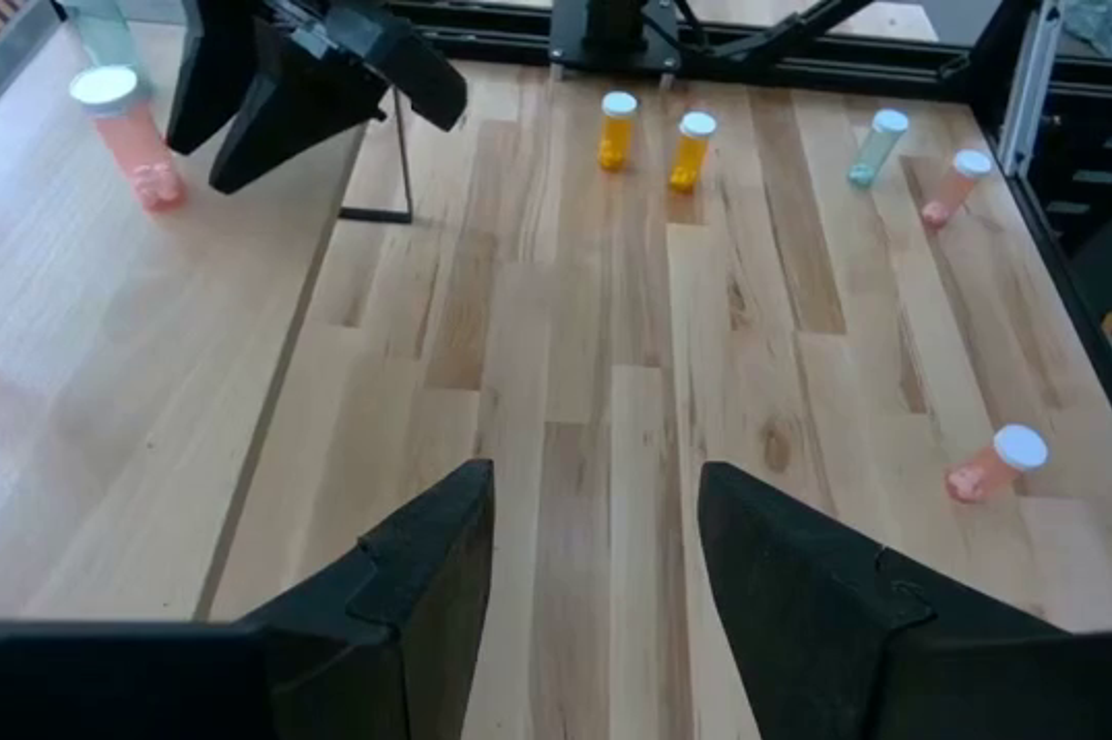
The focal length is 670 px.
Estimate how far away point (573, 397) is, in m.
0.455
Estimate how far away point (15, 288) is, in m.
0.296
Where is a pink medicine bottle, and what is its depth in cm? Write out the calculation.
Position in the image: (1013, 453)
Endpoints: (947, 489), (1038, 436)
Size in the image = √((1038 - 947)² + (489 - 436)²) = 105 px
Actual size ≈ 6.5 cm
Distance = focal length × actual size / size in the image = 670 × 6.5 / 105 = 41.5 cm
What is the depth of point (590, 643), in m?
0.373
